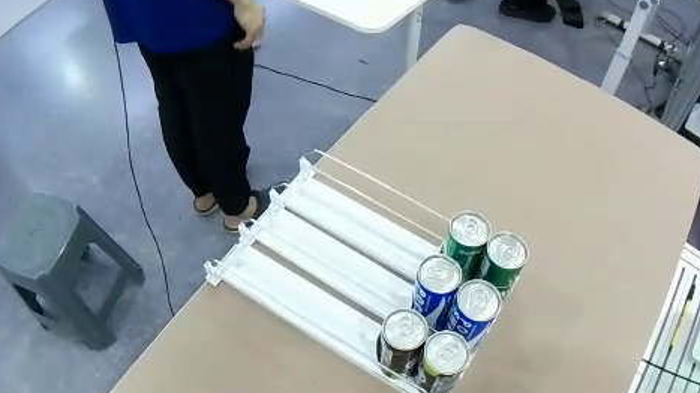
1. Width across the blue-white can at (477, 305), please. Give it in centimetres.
4.8 centimeters.
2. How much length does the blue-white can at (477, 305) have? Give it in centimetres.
6.9 centimeters.
